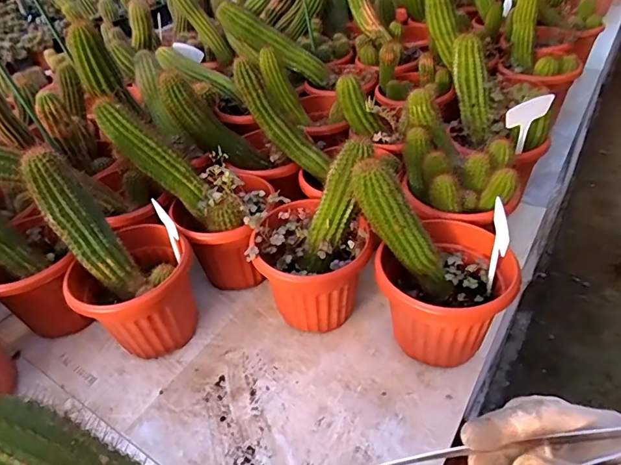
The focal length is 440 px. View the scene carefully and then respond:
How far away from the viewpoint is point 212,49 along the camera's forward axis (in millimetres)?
1287

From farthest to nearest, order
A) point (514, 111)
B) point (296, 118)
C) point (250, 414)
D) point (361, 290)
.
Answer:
1. point (296, 118)
2. point (361, 290)
3. point (514, 111)
4. point (250, 414)

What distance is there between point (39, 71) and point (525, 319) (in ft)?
5.351

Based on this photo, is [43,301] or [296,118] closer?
[43,301]

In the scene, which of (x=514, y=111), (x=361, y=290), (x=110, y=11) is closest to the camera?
(x=514, y=111)

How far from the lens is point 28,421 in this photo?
306 mm

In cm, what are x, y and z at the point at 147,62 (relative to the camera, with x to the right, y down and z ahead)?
(-38.7, -40.3, 105.1)

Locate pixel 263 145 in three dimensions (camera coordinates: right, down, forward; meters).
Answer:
(-0.101, -0.189, 0.958)

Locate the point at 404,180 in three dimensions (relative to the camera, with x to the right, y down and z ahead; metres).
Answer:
(0.162, -0.091, 0.767)

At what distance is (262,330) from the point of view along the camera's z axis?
29.93 inches

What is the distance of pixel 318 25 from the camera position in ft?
4.275

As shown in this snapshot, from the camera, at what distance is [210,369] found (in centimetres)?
71.0

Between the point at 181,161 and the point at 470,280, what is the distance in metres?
0.508

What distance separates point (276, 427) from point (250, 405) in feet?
0.180

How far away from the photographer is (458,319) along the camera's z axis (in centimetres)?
54.6

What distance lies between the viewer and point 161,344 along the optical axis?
706mm

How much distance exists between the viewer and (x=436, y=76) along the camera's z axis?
1121 millimetres

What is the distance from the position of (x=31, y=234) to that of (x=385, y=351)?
0.633 metres

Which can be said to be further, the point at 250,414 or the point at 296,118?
the point at 296,118

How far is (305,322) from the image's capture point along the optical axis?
715 millimetres

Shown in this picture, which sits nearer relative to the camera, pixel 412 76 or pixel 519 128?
pixel 519 128

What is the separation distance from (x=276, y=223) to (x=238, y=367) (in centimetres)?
24.1

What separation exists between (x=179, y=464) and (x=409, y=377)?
34.4 centimetres
